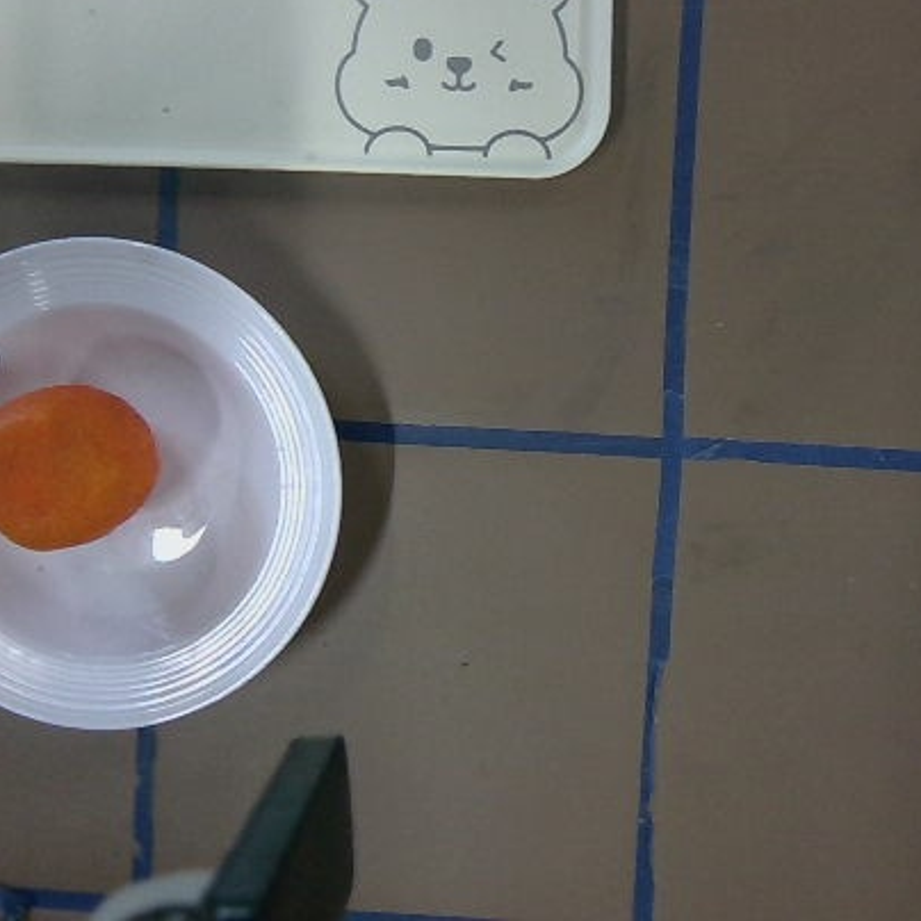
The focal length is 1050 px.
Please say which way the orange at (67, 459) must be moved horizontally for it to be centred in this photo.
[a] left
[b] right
b

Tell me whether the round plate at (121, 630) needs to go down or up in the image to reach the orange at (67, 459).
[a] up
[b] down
a

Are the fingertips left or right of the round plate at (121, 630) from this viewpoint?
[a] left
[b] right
b

